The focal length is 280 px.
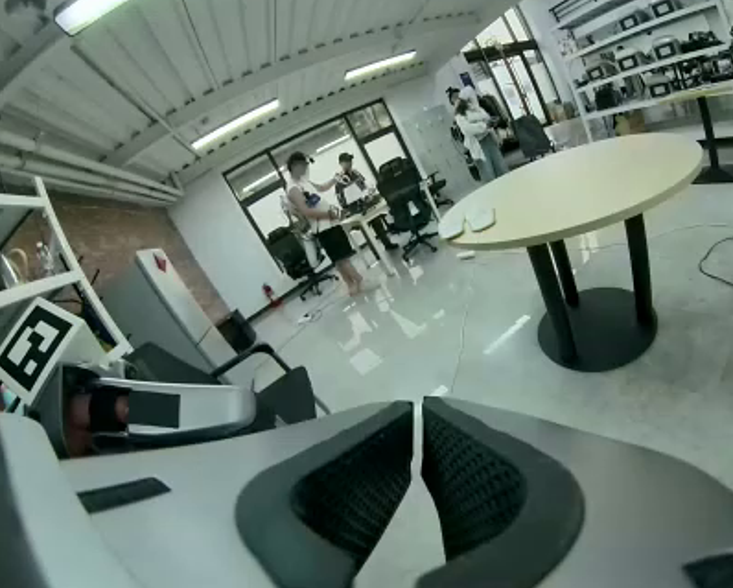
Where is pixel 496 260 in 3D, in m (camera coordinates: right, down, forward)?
(1.096, -0.270, 2.179)

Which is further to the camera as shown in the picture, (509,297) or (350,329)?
(350,329)

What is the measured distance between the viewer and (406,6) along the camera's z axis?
247.2 centimetres

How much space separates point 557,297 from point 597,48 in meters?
3.613

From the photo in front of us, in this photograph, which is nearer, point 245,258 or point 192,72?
point 192,72

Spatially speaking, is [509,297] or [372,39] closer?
[509,297]

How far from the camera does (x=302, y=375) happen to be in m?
1.412

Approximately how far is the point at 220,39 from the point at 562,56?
3894mm

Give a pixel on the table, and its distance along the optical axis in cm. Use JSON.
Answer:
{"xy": [590, 188], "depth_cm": 59.1}

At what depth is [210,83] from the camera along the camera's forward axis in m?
2.494

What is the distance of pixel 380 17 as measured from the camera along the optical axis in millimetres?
2576

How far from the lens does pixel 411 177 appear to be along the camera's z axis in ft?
9.686

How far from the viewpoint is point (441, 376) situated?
1462mm

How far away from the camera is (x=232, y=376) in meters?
2.455

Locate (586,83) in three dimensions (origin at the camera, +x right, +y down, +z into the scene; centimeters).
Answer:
(268.9, -263.1, 222.1)

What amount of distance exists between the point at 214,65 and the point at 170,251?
111.91 inches

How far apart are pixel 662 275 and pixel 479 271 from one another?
4.458 feet

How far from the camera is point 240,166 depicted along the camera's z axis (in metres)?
4.925
